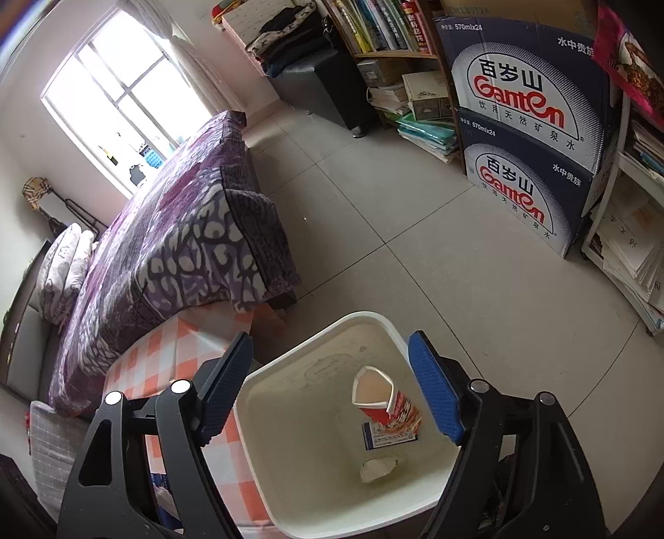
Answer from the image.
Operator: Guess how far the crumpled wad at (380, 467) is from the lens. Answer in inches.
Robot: 12.2 in
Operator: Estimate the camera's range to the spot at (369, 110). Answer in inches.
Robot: 34.9 in
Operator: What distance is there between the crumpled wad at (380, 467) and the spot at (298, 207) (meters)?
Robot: 0.822 m
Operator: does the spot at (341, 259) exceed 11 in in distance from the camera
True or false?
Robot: True
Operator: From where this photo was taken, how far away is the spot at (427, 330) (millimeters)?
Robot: 483 mm
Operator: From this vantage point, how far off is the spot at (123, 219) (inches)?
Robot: 43.3 in
